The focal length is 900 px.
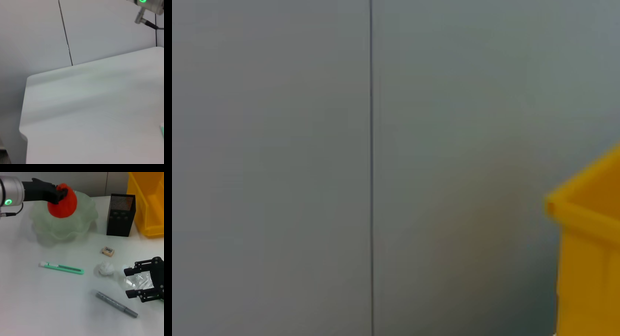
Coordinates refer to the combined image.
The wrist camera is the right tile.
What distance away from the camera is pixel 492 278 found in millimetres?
578

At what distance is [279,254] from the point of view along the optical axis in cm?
40.3

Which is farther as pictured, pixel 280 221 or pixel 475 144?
pixel 475 144

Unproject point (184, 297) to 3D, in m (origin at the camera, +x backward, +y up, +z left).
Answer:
(-0.365, -0.052, 0.085)

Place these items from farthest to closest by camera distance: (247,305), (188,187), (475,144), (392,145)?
(475,144) > (392,145) > (247,305) > (188,187)

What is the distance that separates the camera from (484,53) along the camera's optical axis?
0.491m

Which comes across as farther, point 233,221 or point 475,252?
point 475,252

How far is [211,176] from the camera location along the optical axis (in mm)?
356

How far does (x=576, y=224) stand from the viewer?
427 mm

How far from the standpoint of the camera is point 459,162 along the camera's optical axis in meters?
0.504

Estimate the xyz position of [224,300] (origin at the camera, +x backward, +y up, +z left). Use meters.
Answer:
(-0.384, -0.056, 0.073)

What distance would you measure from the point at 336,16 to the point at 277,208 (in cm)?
8.6

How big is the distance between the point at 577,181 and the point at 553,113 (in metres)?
0.140

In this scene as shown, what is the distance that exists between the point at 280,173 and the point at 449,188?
0.141 metres

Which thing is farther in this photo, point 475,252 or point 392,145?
point 475,252

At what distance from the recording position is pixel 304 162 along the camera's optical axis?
398mm

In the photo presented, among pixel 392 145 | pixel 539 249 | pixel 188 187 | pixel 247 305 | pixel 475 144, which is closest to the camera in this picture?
pixel 188 187

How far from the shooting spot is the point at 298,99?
38.3 centimetres

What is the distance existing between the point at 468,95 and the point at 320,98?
121 millimetres

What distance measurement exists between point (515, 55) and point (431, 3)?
0.098 metres

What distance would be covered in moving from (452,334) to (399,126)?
16.8 centimetres

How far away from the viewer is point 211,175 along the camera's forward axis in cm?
35.6

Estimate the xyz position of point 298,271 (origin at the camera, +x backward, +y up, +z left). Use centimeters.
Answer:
(-41.8, -4.8, 4.5)
